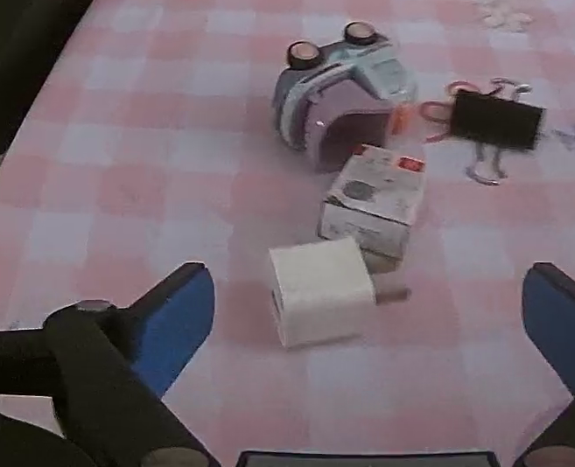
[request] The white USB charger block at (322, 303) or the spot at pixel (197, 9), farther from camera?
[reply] The spot at pixel (197, 9)
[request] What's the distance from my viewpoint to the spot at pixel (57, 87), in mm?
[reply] 295 millimeters
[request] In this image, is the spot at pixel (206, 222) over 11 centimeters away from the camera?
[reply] Yes
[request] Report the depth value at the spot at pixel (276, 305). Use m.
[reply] 0.215 meters
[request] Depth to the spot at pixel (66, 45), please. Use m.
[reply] 0.318 meters
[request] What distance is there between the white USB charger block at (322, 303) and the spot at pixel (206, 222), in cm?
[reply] 6.8 centimeters
